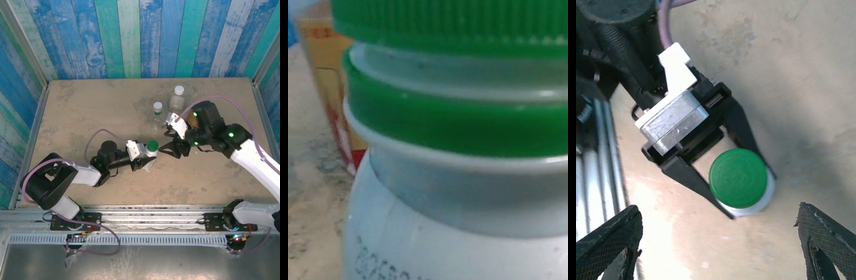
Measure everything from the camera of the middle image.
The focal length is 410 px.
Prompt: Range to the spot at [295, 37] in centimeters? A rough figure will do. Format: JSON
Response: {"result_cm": 75}

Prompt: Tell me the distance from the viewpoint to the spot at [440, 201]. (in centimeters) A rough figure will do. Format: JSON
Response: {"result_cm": 4}

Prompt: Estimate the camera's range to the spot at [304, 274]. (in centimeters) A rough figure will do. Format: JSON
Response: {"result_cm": 29}

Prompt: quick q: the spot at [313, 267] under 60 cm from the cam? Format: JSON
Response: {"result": true}

